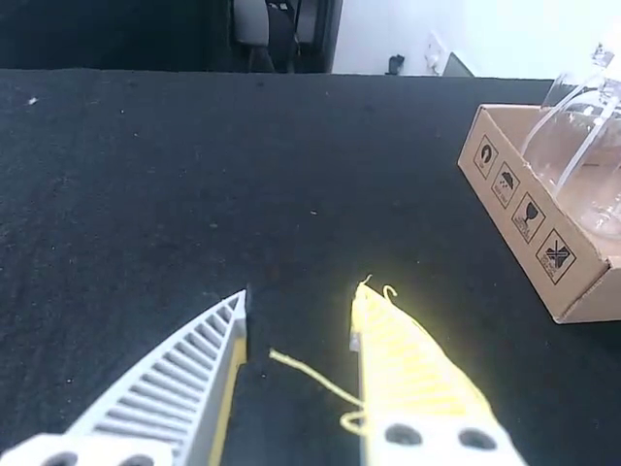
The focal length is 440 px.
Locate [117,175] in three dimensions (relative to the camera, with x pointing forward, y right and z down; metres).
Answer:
(0.311, -0.126, -0.036)

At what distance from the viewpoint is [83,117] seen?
356 mm

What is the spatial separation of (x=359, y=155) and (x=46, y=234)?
0.23 metres

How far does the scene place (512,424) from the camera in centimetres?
21.0

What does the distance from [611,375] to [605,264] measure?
2.46 inches

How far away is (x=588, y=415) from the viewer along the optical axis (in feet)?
0.71

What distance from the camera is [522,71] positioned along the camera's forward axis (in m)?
1.23

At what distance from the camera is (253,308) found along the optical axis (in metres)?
0.24

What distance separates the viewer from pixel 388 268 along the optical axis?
273 millimetres

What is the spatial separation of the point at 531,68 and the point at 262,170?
1.15 meters

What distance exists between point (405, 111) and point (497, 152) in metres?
0.12

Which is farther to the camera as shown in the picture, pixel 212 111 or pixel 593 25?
pixel 593 25

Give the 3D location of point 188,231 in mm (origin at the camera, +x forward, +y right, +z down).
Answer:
(280, -69, 3)

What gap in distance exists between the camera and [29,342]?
219 mm

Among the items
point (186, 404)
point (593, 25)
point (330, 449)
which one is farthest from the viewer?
point (593, 25)

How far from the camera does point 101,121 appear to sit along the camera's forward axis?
13.96 inches

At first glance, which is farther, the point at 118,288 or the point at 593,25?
the point at 593,25

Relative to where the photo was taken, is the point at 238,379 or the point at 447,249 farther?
the point at 447,249

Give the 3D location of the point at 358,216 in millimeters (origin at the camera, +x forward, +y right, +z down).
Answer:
(305, 42, -7)

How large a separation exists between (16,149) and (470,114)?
379 mm

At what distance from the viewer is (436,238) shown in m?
0.30

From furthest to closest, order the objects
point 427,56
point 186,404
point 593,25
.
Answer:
point 427,56, point 593,25, point 186,404

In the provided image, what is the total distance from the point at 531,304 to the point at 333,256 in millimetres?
120
